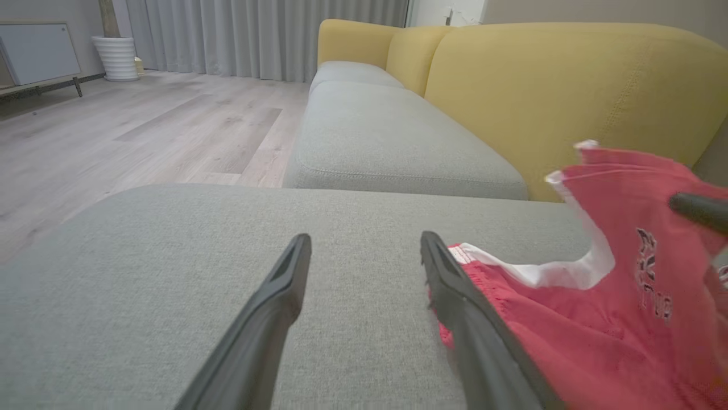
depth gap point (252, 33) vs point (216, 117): 1.21 m
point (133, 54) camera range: 2.55 m
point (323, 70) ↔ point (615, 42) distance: 1.78 m
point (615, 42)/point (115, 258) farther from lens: point (615, 42)
